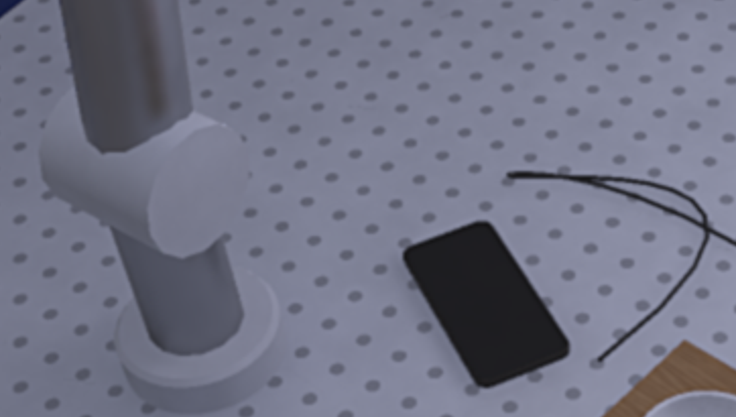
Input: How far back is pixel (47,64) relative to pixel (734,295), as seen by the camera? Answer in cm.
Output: 28.9 centimetres farther.
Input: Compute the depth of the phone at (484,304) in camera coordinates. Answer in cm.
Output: The phone at (484,304) sits about 111.3 centimetres away.
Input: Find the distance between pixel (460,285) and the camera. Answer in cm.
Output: Depth: 112.9 centimetres.
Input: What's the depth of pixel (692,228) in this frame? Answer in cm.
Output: It's about 114.9 centimetres away.
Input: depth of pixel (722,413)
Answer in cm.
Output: Its depth is about 100.4 centimetres.
